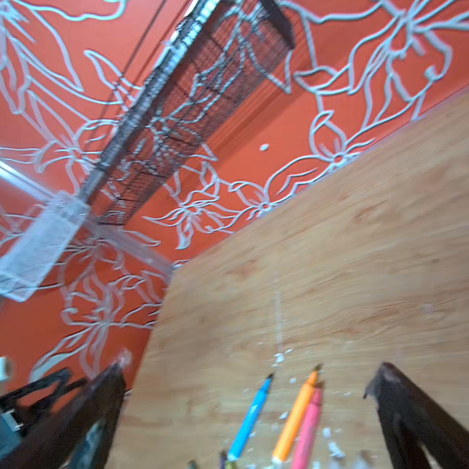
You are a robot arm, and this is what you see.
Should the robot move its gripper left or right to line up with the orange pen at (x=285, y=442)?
Right.

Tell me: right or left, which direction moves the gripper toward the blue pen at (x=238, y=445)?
Left.

